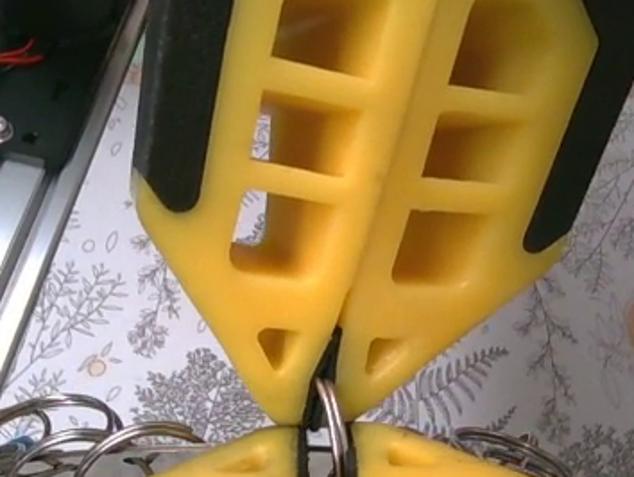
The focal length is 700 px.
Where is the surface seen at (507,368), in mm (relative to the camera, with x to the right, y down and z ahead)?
(97, 65, 359)

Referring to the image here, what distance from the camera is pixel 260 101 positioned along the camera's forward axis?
0.069 meters

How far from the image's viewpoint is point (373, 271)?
0.081 metres

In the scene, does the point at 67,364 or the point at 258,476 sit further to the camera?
the point at 67,364

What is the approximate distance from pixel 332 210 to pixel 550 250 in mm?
28

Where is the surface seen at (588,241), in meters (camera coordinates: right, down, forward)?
(0.156, 0.001, 0.403)

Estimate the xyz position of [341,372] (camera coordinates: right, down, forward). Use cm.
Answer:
(0.3, 1.6, 8.6)

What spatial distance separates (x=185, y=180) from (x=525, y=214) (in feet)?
0.130

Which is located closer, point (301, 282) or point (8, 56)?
point (301, 282)

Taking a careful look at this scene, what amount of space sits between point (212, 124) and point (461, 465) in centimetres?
4.6

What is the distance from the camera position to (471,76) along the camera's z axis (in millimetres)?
83

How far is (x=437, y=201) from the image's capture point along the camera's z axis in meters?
0.079

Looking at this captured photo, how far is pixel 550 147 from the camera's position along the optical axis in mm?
79

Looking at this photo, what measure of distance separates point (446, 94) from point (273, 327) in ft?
0.106

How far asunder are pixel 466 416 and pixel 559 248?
275 millimetres

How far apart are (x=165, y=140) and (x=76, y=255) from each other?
297 millimetres

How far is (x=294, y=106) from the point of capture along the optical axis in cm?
7.6

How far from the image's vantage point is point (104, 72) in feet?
1.309

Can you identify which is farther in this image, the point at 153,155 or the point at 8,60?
the point at 8,60

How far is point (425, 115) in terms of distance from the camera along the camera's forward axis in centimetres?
7.3

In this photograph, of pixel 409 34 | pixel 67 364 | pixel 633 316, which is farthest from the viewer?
pixel 633 316

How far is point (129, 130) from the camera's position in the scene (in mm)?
385

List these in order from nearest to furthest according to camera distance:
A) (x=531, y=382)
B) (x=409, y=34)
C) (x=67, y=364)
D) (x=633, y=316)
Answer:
(x=409, y=34) < (x=67, y=364) < (x=531, y=382) < (x=633, y=316)
